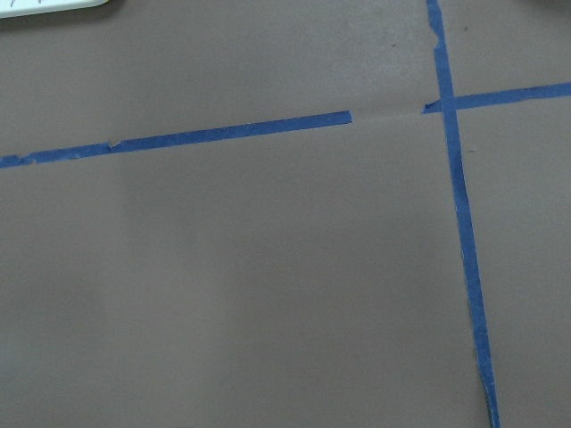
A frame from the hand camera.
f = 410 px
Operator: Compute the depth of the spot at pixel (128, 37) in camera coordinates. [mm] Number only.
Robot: 343
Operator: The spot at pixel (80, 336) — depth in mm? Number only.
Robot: 321
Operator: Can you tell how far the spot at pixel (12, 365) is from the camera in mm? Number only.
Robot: 324
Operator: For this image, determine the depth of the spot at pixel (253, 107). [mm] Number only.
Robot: 325
